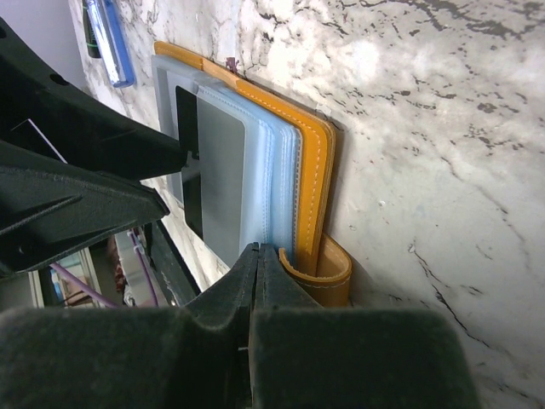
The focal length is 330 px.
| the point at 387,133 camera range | 0.089 m |
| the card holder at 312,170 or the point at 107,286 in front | The card holder at 312,170 |
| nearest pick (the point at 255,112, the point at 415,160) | The point at 415,160 |
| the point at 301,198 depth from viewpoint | 0.117 m |
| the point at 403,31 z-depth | 0.077 m |
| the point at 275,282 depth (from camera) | 0.097 m |
